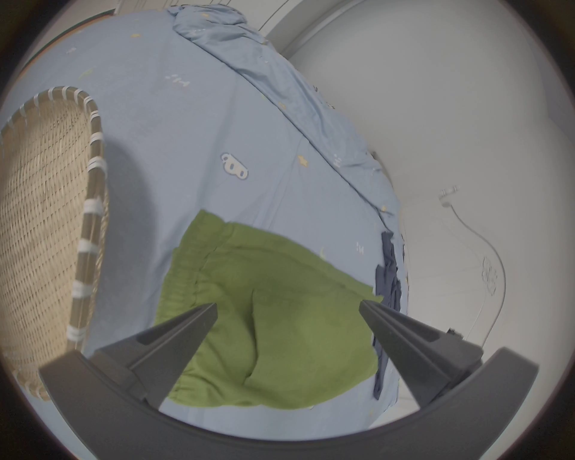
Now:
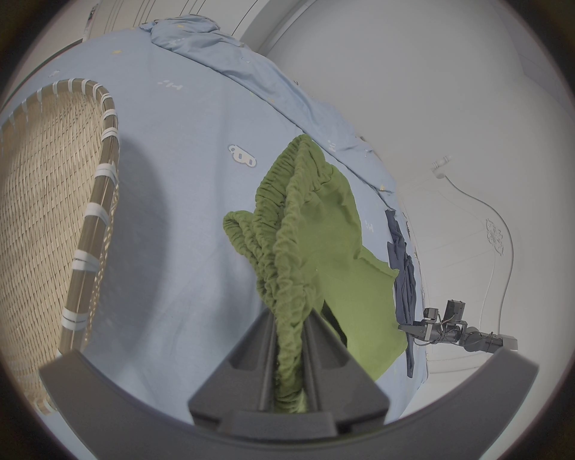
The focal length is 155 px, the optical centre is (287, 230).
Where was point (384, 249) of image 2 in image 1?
[372, 273]
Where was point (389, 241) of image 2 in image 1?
[380, 264]
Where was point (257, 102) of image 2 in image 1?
[266, 106]
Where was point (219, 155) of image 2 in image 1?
[210, 164]
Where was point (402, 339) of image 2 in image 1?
[373, 364]
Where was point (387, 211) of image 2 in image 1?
[384, 233]
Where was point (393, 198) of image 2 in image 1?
[393, 220]
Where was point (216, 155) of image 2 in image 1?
[206, 164]
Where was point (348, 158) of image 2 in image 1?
[352, 175]
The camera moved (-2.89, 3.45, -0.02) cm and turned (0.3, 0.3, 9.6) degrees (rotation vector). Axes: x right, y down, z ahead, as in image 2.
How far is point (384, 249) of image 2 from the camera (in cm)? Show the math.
In image 1: (372, 273)
Lens distortion: too large to triangulate
Estimated depth ≈ 48.3 cm
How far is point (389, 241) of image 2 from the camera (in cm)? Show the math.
In image 1: (380, 264)
Lens distortion: too large to triangulate
Estimated depth ≈ 55.7 cm
